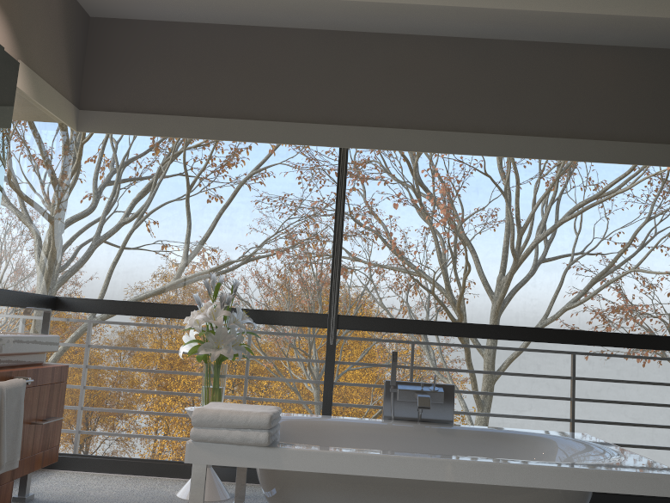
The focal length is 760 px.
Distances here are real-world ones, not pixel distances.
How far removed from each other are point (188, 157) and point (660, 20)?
4462 mm

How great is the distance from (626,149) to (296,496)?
10.5 ft

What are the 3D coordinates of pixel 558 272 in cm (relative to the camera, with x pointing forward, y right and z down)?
(671, 197, 18)

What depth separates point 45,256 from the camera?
16039mm

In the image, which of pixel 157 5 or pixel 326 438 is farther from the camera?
pixel 157 5

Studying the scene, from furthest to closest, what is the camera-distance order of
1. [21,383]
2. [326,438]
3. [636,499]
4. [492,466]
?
[636,499]
[326,438]
[21,383]
[492,466]

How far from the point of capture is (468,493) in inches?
125

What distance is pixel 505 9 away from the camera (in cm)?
465

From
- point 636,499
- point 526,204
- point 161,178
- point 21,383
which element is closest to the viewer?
point 21,383

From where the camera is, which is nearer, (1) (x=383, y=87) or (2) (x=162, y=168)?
(1) (x=383, y=87)

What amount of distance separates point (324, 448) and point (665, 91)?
3.53 metres

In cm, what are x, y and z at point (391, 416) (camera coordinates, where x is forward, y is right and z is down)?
(434, 32, 93)

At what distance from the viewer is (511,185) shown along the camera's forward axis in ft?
23.0

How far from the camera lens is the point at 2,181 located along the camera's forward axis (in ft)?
13.3

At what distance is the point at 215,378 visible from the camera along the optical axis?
441 cm

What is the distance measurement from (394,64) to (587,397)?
331 centimetres

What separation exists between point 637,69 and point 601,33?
0.39 m

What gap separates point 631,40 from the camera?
499 centimetres

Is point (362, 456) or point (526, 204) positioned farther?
point (526, 204)

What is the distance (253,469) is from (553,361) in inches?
116

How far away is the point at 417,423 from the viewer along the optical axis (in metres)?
4.19

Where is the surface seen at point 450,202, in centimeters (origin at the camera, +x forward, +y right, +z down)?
(1819, 277, -118)

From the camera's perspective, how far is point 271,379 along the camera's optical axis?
8.40 meters
